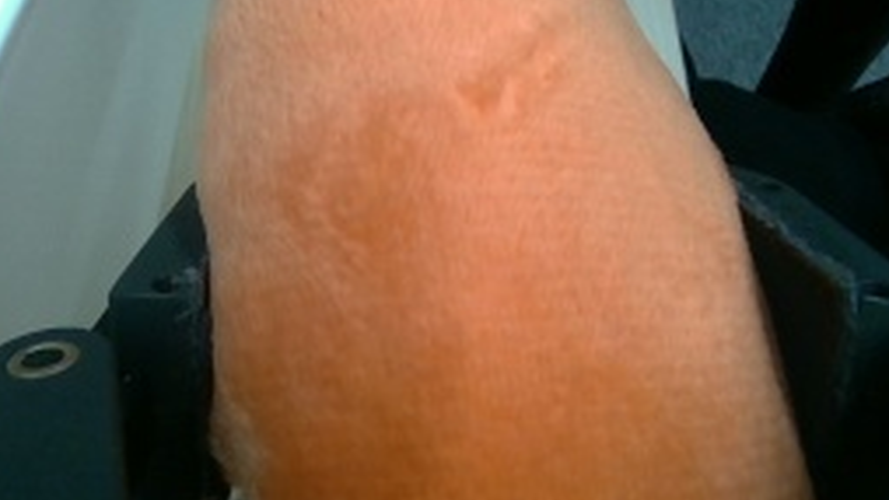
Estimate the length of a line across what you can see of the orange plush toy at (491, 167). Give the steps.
Physical size ≈ 5.7 cm
Opposite edges: (201, 167), (722, 167)
Size in pixels = 722 - 201 = 521 px
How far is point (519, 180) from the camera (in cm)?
7.1
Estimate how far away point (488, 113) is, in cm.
7.4
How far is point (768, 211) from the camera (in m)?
0.083
